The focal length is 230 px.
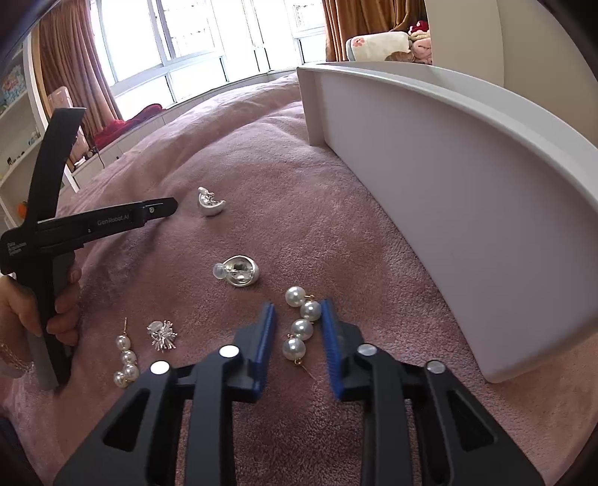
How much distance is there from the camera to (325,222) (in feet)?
0.514

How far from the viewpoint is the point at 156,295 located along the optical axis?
5.42 inches

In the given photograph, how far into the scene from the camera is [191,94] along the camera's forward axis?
1.748 m

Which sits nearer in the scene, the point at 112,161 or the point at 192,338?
the point at 192,338

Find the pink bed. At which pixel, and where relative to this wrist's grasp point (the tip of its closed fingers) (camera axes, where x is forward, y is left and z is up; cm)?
[261, 157], offset (9.3, 4.0, 13.1)

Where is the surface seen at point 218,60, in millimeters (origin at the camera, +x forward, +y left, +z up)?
(1750, 873, 2037)

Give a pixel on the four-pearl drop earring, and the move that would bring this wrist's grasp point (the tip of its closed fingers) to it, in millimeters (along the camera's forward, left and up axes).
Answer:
(301,321), offset (-16, 0, 0)

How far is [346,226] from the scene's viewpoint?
0.499ft

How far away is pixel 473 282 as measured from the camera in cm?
7.6

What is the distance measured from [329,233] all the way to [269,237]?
0.133 ft

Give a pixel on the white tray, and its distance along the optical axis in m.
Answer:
(467, 209), 0.067 m

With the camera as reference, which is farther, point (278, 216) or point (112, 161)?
point (112, 161)

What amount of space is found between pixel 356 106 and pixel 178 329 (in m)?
0.182

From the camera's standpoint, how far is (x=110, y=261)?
16.4cm

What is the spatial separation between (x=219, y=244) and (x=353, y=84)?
0.142 metres

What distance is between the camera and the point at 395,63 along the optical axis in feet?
0.632

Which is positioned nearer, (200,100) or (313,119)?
(313,119)

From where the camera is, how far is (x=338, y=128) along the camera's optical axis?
0.186 m

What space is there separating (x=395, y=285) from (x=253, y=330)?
80 mm

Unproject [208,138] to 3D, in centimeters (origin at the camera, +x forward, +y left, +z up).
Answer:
(30.5, 13.9, 16.9)
